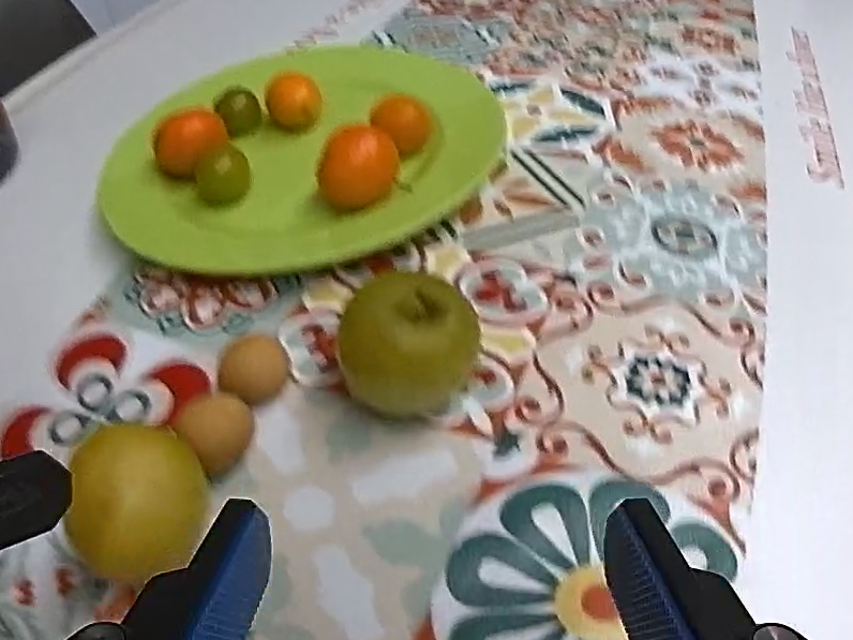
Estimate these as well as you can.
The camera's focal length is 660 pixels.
1. If you were moving the green plate at x=275, y=229 instead, would you move it left or right, as the camera sees it, to put it dead centre?
right
2. Does the part of the green plate at x=275, y=229 fall inside the right half of the frame?
no
